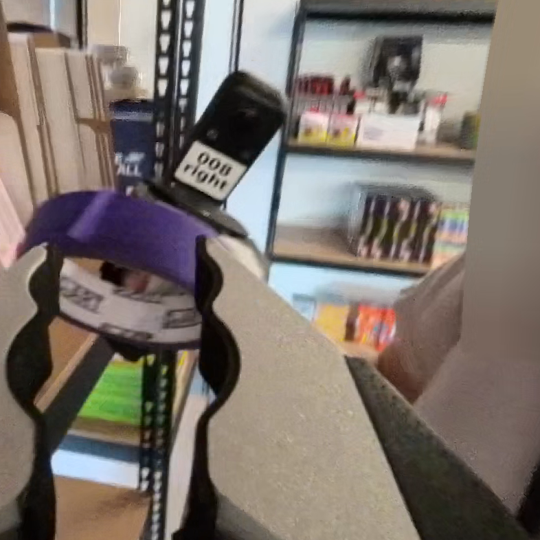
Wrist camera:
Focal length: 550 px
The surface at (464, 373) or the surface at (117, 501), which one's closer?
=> the surface at (464, 373)
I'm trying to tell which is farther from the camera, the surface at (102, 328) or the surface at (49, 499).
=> the surface at (102, 328)
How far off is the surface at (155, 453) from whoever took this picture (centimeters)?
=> 100.7 centimeters
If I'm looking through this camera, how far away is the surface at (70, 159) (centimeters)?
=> 64.3 centimeters
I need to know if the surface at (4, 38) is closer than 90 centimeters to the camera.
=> yes
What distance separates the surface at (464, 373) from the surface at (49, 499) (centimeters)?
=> 33.5 centimeters
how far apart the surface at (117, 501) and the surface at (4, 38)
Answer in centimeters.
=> 84.5 centimeters
